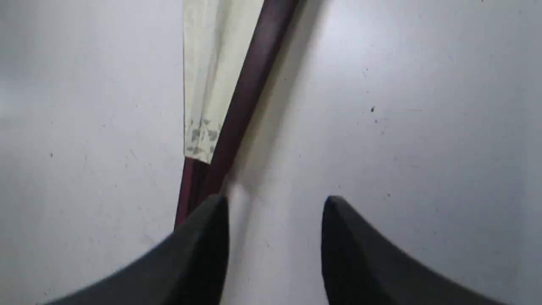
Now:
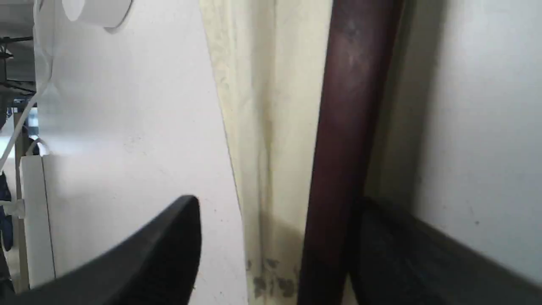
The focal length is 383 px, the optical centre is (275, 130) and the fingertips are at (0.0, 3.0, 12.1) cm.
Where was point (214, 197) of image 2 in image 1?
[158, 98]
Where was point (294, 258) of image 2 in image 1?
[220, 118]
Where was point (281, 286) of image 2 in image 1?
[209, 134]
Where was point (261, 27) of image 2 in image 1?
out of view
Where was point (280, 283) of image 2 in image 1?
[209, 132]
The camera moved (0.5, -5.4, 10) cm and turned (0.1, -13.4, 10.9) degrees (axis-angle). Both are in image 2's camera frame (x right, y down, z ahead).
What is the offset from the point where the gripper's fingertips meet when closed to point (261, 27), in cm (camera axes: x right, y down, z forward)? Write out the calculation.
Match in image 1: out of view, so can't triangulate
Depth: about 14.4 cm
Right of the camera = (x - centre x) * depth / focal length = (261 - 275) * 14.4 / 383 = -0.5 cm
Down from the camera = (y - centre y) * depth / focal length = (27 - 130) * 14.4 / 383 = -3.9 cm
From the fingertips = (right, down, depth) - fingertips = (-0.5, -3.9, 14.4) - (0.0, 3.0, 12.1) = (-0.5, -6.9, 2.3) cm
Between the fingers? no
